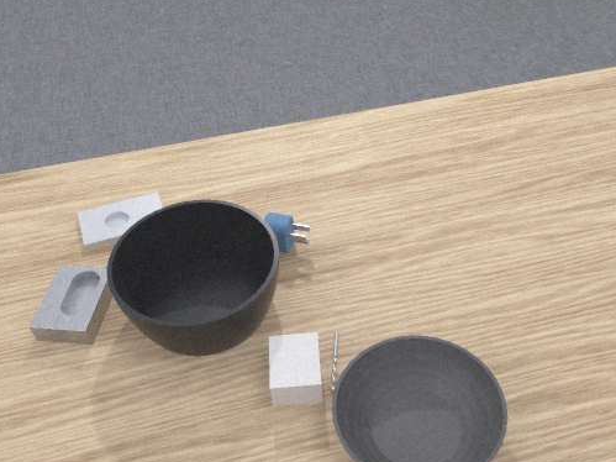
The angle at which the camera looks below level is 45°.
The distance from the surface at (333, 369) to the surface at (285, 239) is 0.136 metres.
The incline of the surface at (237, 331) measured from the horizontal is 76°.
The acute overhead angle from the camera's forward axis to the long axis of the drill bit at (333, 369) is 8°.
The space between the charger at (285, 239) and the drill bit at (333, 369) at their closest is 0.094 metres.
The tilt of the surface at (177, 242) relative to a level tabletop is 74°.
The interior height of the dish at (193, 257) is 0.058 metres.
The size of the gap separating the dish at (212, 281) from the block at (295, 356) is 0.017 metres.
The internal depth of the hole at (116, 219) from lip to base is 0.005 metres.
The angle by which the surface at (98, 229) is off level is 1°.
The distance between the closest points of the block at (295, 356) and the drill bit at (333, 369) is 0.007 metres.
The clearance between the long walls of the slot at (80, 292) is 0.024 metres.
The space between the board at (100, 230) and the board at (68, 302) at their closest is 0.035 metres.
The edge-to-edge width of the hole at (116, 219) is 0.023 metres.
